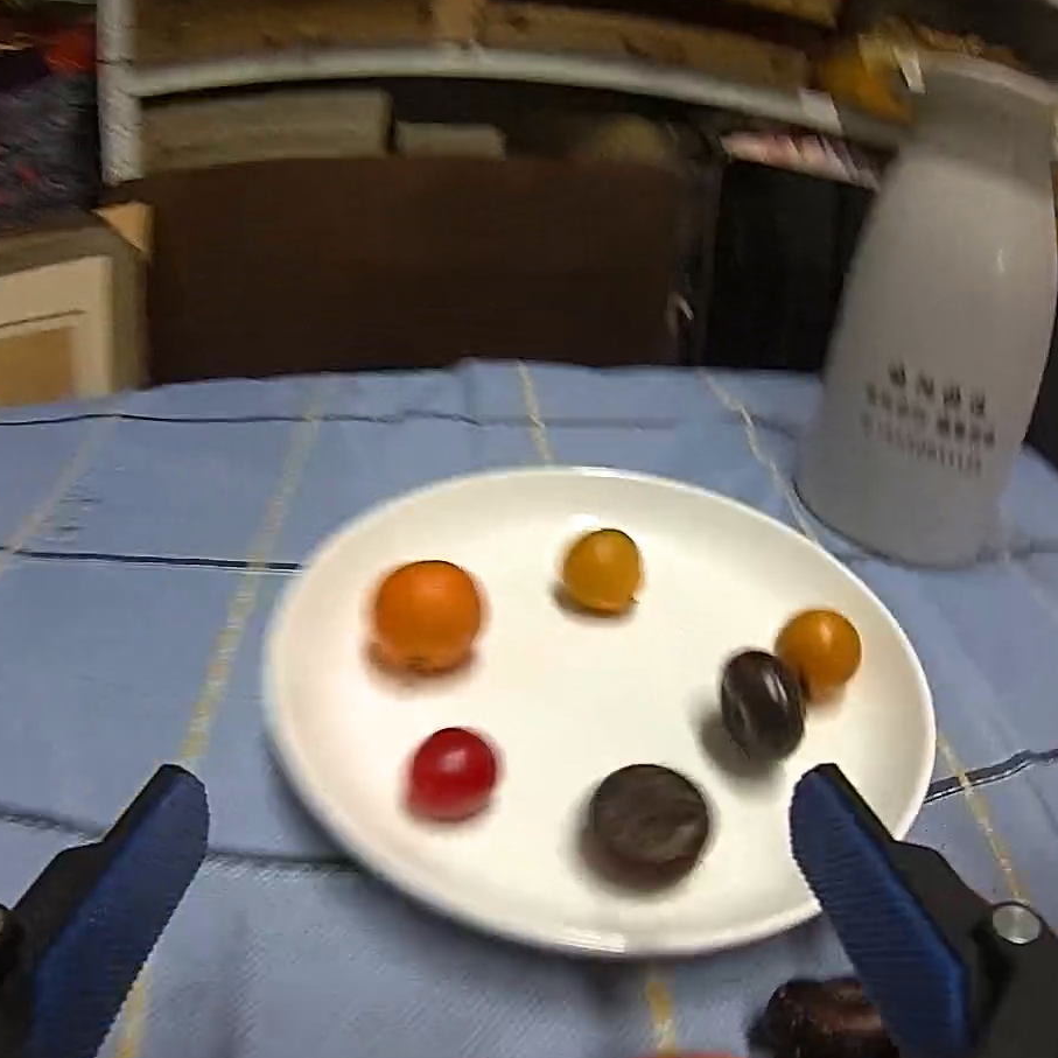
<question>The white thermos jug: which way does the white plate seen at <575, 699> have to move to get there, right or left?
A. right B. left</question>
<answer>A.</answer>
<question>Horizontally in the photo, is the path from the white thermos jug to the small red tomato seen at <452, 766> to the right or to the left?
A. left B. right</question>
<answer>A.</answer>
<question>From what you can see, is the small red tomato seen at <452, 766> too wide to fit between fingers opened to 5 cm?
A. No B. Yes</question>
<answer>A.</answer>
<question>Measured from the white plate seen at <575, 699>, is the white thermos jug up or down in the camera frame?
A. up B. down</question>
<answer>A.</answer>
